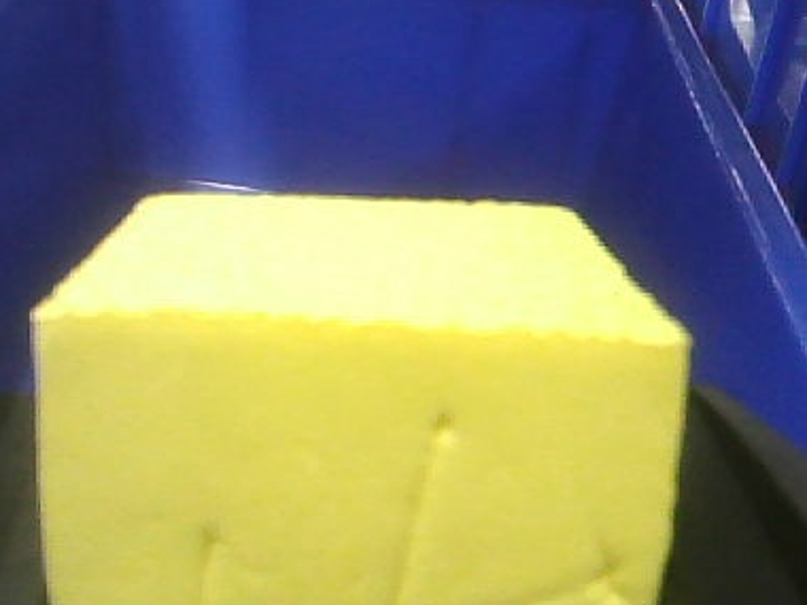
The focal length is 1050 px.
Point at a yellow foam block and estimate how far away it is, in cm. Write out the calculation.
Position in the image: (359, 438)
Edges: (41, 457), (676, 457)
Span in pixels = 676 - 41 = 635 px
Physical span: about 4.8 cm
Depth = focal length * physical span / span in pixels = 1050 * 4.8 / 635 = 7.9 cm
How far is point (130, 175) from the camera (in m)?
0.70
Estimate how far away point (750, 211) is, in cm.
39.5
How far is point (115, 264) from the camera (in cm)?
8.2
